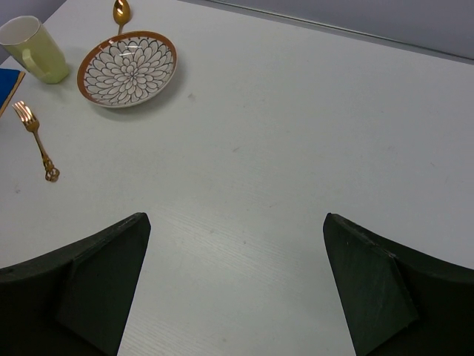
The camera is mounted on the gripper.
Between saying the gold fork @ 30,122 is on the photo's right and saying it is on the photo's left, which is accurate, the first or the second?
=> The second.
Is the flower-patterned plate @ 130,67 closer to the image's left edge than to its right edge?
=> Yes.
